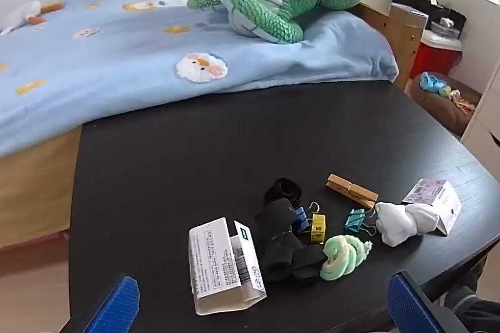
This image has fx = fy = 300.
Assess: is the white carton seen at x=225, y=274 too wide for a finger spread of 100 millimetres?
(A) Yes
(B) No
Answer: (B) No
Compared with the wooden clothespin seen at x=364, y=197, is the white carton seen at x=225, y=274 on the right or the left in the picture?
(A) right
(B) left
Answer: (B) left
For reaching the wooden clothespin, does the white carton seen at x=225, y=274 go up or down in the picture?
(A) down
(B) up
Answer: (B) up
